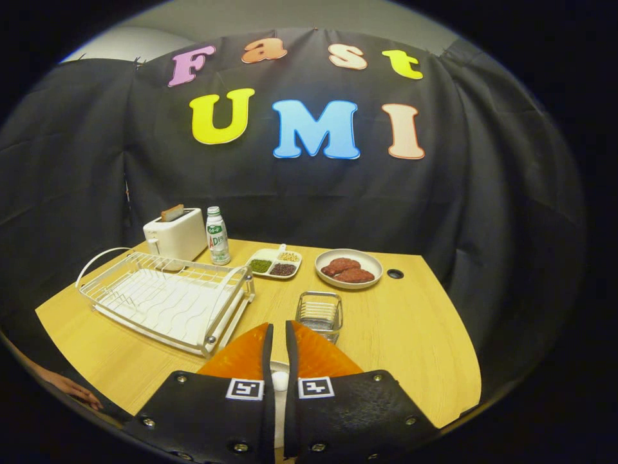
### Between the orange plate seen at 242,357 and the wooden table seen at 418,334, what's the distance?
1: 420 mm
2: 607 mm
1

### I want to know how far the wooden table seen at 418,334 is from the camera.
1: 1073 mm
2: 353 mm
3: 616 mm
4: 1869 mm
2

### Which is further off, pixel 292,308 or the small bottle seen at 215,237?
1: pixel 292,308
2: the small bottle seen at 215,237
2

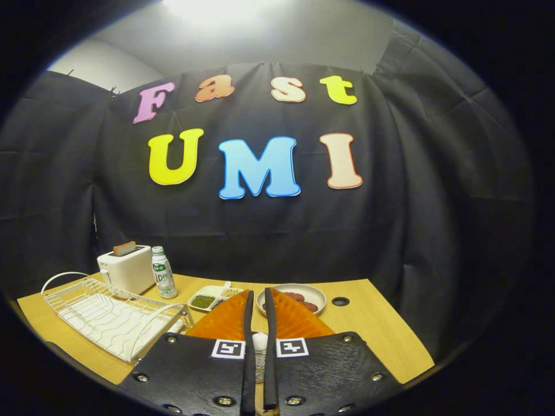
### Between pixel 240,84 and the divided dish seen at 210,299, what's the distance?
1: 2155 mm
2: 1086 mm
2

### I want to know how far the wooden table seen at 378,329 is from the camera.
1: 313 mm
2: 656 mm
1

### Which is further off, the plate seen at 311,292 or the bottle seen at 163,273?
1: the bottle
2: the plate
2

